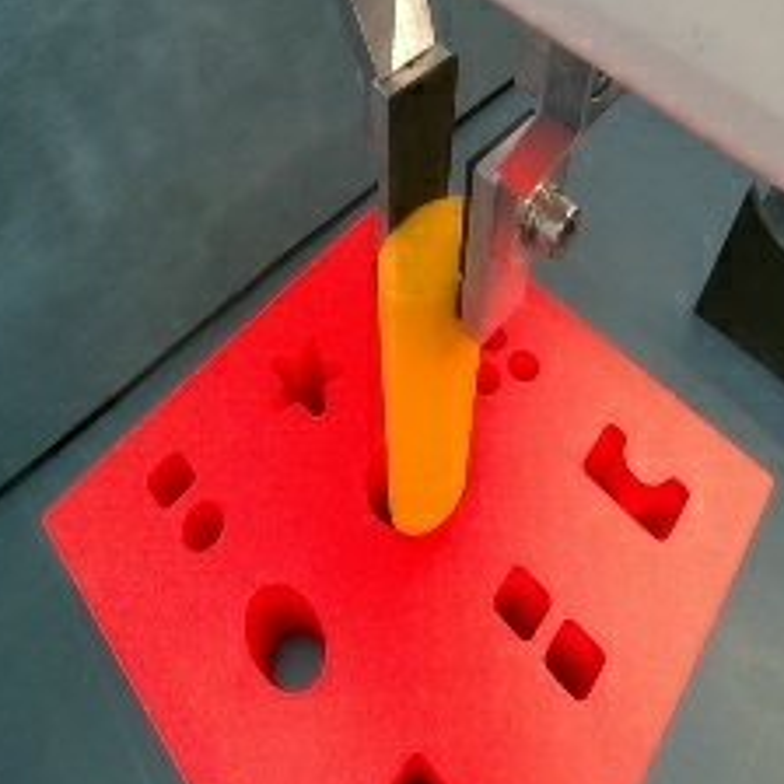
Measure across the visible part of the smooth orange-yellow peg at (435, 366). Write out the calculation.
Physical span ≈ 2.7 cm
Edges: (382, 370), (473, 364)
Span in the image = √((473 - 382)² + (370 - 364)²) = 91 px
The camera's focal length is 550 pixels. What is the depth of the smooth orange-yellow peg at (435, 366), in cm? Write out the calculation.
Distance from the camera = focal length × physical span / span in the image = 550 × 2.7 / 91 = 16.3 cm
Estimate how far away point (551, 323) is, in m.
0.282
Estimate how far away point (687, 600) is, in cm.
21.8
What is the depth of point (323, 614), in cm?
21.6
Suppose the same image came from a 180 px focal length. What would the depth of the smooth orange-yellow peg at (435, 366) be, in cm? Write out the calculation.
Distance from the camera = focal length × physical span / span in the image = 180 × 2.7 / 91 = 5.3 cm
